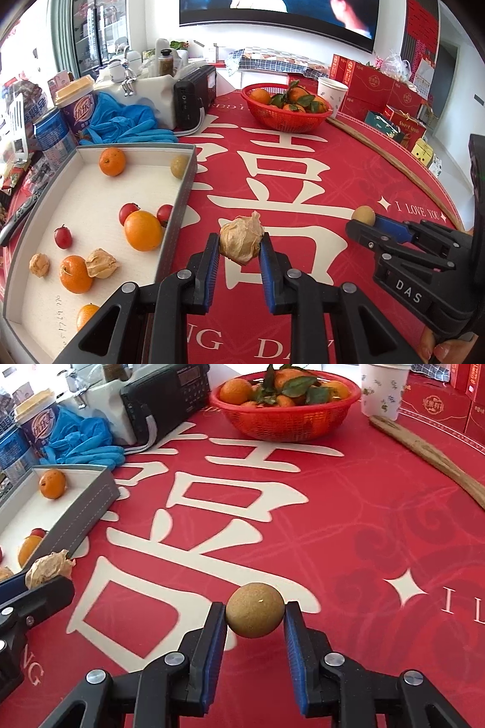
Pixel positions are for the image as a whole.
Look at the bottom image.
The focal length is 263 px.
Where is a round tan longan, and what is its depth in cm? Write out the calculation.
Location: (255, 609)
Edge pixels: (225, 608), (284, 612)
Size in pixels = √((284 - 225)² + (612 - 608)²) = 59 px
Physical size ≈ 2.6 cm
Distance = focal length × physical size / size in pixels = 263 × 2.6 / 59 = 11.6 cm
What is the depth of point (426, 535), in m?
0.163
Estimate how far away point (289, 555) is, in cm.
16.8
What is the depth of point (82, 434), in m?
0.290
